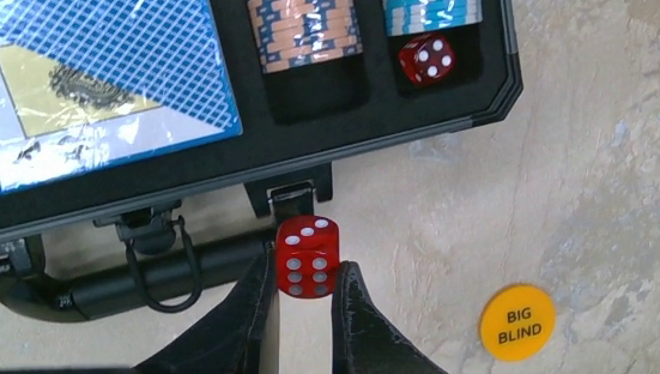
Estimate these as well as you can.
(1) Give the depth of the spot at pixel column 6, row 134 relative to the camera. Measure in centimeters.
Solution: 17.6 cm
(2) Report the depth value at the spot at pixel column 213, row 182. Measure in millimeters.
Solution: 203 mm
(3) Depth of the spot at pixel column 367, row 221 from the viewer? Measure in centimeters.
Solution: 27.7 cm
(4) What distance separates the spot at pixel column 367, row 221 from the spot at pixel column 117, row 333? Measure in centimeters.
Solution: 14.0 cm
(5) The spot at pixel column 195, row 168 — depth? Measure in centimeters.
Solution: 20.0 cm
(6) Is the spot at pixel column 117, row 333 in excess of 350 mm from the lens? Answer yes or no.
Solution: No
